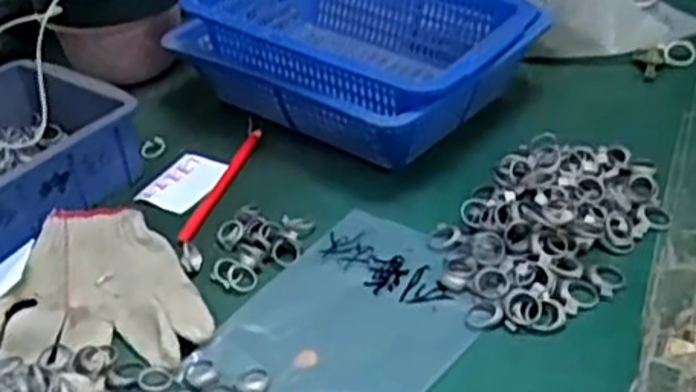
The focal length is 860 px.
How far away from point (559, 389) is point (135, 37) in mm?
567

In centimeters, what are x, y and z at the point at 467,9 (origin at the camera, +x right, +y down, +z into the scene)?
(11.2, -17.5, 80.8)

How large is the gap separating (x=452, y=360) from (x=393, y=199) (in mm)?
192

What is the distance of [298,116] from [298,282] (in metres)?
0.192

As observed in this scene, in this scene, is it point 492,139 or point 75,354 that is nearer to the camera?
point 75,354

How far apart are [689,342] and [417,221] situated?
0.697 ft

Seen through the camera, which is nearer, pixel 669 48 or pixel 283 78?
pixel 283 78

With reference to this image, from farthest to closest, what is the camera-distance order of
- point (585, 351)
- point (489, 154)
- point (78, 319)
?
1. point (489, 154)
2. point (78, 319)
3. point (585, 351)

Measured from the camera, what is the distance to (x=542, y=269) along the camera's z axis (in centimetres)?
57.1

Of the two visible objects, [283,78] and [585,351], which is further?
[283,78]

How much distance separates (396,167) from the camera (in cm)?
72.0

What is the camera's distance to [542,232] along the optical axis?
59.1 cm

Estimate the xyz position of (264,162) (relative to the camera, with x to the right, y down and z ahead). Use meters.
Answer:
(-0.075, -0.030, 0.777)

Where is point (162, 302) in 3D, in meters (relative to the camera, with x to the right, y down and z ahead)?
(-0.124, 0.071, 0.578)

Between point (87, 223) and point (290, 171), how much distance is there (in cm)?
18.1

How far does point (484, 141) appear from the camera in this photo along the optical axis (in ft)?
2.499

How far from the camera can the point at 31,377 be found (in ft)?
1.726

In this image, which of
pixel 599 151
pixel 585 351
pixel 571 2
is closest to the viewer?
pixel 585 351

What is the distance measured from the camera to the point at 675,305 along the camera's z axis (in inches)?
21.81

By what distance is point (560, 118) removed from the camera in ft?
2.633

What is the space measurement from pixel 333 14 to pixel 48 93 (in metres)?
0.297

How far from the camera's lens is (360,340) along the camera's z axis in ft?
1.822

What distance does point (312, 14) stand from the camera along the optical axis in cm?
89.9
